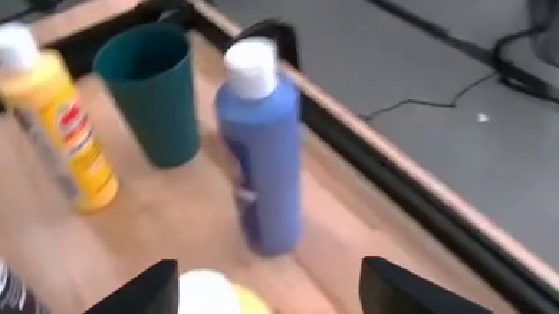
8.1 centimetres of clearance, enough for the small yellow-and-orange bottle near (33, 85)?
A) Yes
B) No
A)
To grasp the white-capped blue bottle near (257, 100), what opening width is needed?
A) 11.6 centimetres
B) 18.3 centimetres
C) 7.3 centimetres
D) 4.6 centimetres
D)
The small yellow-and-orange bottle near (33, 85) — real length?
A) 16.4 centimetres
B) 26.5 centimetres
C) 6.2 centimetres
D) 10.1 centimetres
A)
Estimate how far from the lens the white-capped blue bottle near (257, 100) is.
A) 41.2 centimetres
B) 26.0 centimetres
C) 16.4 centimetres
B)
